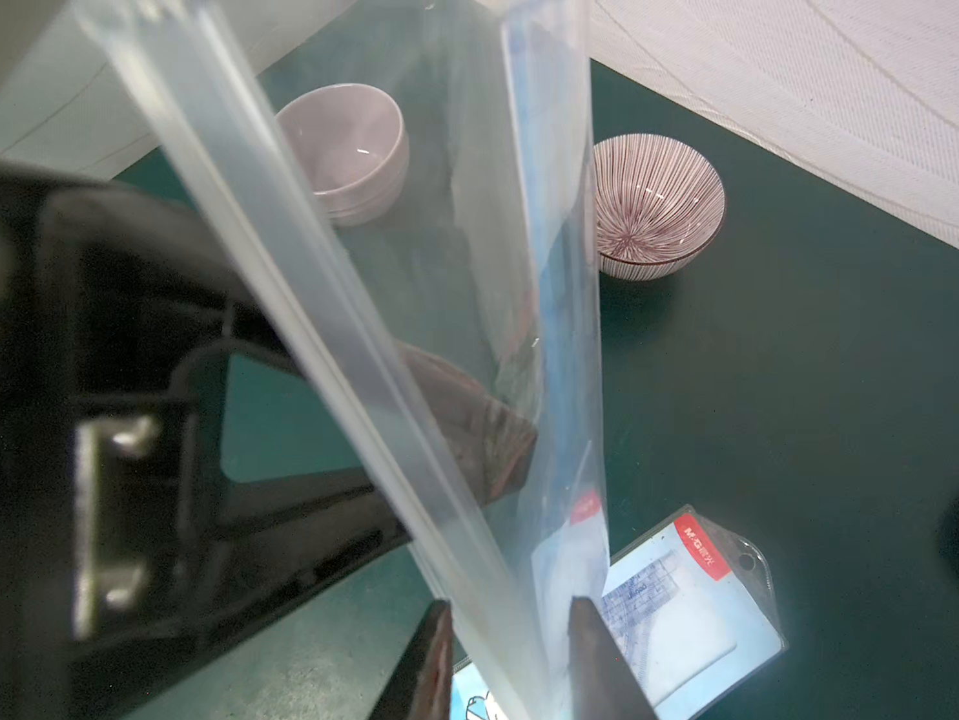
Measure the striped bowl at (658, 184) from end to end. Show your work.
True size ≈ 9.5 cm
Opposite edges: (596, 208), (724, 205)
Apparent size = √((724 − 596)² + (208 − 205)²) = 128 px
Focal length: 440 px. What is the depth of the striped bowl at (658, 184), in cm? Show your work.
Distance from the camera = focal length × true size ÷ apparent size = 440 × 9.5 ÷ 128 = 32.7 cm
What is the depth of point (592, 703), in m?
0.074
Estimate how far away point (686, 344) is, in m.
0.331
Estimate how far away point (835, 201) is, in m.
0.377
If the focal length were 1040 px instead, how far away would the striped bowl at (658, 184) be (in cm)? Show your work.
Distance from the camera = focal length × true size ÷ apparent size = 1040 × 9.5 ÷ 128 = 77.2 cm
